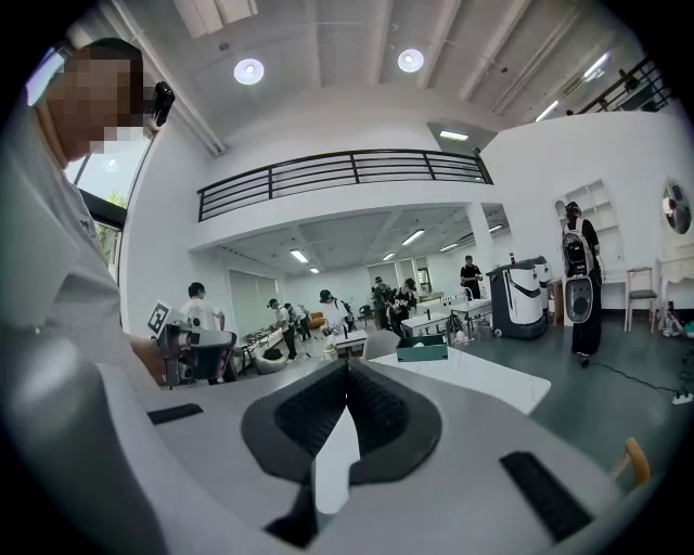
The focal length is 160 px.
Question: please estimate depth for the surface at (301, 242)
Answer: I'd estimate 3685 millimeters.

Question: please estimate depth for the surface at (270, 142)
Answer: I'd estimate 2662 millimeters.

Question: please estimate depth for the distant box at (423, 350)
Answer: I'd estimate 694 millimeters.

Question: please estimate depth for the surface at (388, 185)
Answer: I'd estimate 2385 millimeters.

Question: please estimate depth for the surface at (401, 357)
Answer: I'd estimate 743 millimeters.

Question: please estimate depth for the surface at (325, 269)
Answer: I'd estimate 5630 millimeters.

